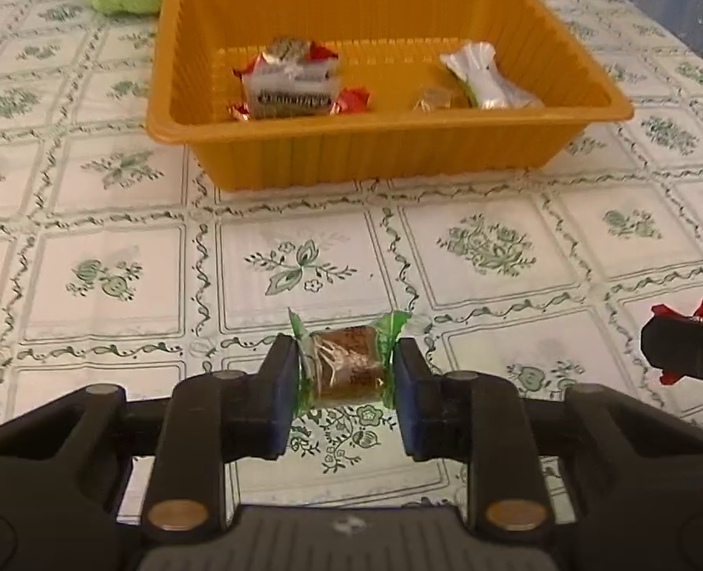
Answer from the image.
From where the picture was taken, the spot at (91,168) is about 0.329m away.
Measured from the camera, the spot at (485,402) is 0.094m away.
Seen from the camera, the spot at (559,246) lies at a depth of 0.312m.
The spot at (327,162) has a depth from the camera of 0.314m.
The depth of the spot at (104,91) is 0.379m.
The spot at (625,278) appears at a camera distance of 0.298m.
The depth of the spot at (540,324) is 0.278m.
